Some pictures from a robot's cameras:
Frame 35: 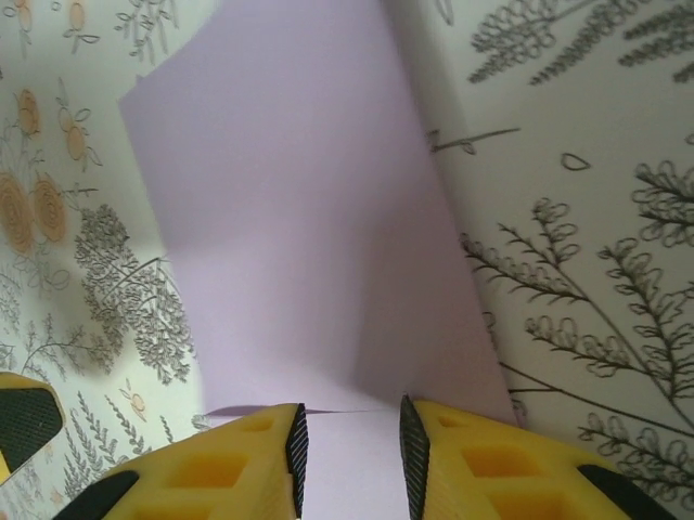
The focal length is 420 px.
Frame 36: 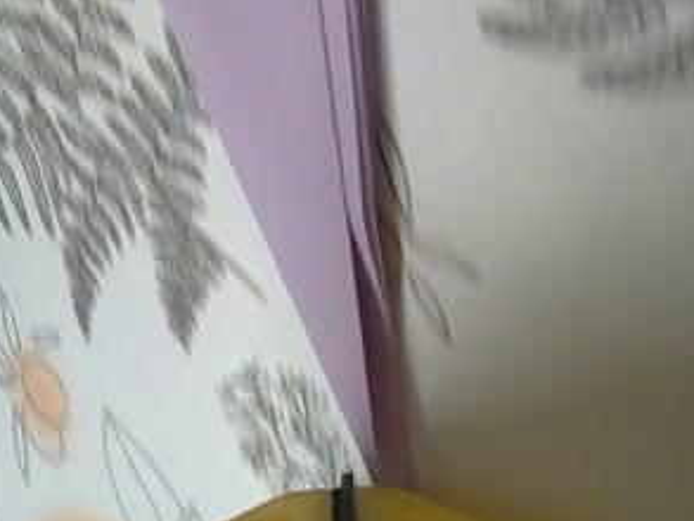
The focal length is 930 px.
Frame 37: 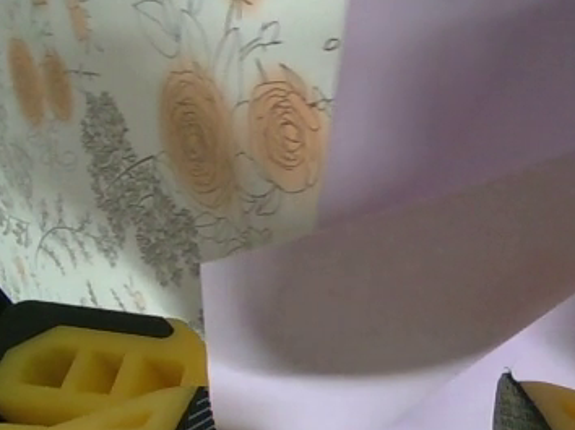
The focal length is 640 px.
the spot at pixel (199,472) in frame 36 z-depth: 11.8 cm.
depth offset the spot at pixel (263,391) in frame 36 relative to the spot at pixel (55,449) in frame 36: -3.3 cm.
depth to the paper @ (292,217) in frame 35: 10.2 cm.
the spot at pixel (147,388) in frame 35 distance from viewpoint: 16.1 cm.
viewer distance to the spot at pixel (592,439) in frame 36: 8.1 cm.
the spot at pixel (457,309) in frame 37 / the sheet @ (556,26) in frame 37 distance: 4.4 cm.
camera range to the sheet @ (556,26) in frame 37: 8.5 cm.
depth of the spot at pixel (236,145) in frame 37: 16.2 cm.
